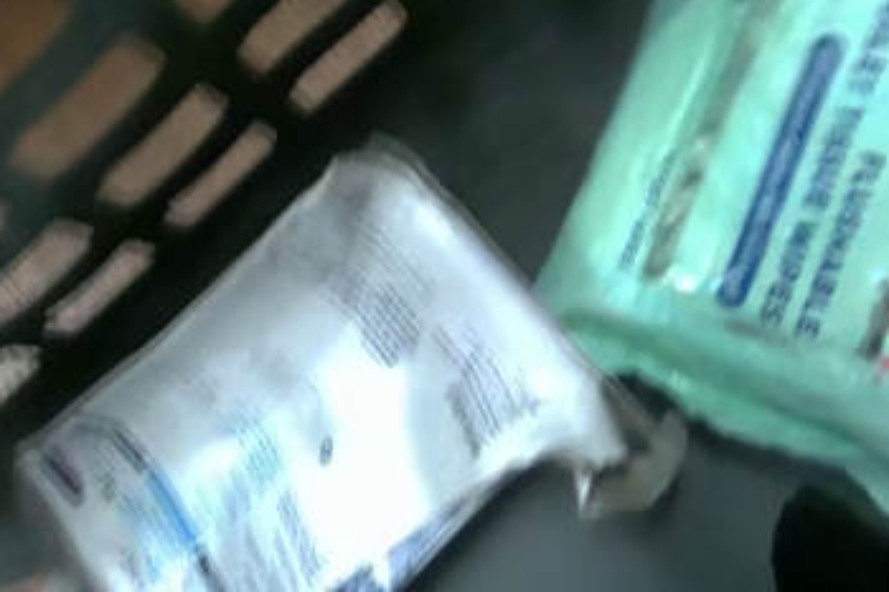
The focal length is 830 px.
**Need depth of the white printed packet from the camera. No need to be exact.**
I'd estimate 6 in.

